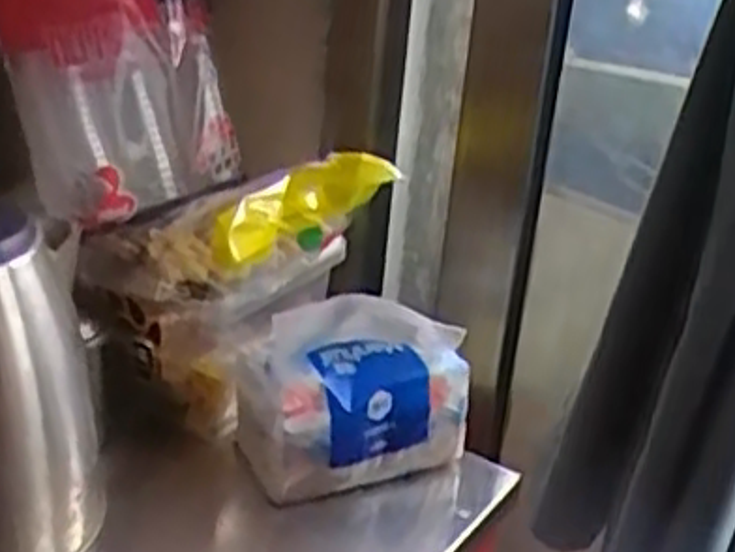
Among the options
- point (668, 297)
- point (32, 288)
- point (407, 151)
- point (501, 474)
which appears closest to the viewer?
point (32, 288)

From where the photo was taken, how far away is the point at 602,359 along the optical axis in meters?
0.729

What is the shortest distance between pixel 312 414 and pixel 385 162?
0.200 metres

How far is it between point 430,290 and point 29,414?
1.806 ft

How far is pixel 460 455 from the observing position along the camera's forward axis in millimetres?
823

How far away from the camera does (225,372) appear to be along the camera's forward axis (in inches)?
31.72

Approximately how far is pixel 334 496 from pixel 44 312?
0.263 meters

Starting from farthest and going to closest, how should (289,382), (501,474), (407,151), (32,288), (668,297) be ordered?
(407,151) → (501,474) → (289,382) → (668,297) → (32,288)

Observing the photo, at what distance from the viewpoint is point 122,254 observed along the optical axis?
786 millimetres

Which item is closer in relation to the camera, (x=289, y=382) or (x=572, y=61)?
(x=289, y=382)

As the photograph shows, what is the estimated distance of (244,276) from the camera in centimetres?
75.5

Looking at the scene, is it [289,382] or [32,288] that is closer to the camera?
[32,288]

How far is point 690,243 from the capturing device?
0.614 m

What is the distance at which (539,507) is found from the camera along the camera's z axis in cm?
83.8

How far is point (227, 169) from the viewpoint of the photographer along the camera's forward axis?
867 mm

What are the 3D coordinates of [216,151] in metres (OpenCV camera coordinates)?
(-0.118, -0.097, 0.859)

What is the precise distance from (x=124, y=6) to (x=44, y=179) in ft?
0.437

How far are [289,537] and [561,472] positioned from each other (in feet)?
0.671

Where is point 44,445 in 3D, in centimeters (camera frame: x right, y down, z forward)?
(-17.2, 9.0, 59.1)

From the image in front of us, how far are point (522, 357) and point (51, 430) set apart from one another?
37.5cm

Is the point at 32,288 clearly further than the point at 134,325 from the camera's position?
No

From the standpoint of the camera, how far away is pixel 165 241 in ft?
2.557

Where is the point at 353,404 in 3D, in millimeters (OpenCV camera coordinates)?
(-9, 86, 745)
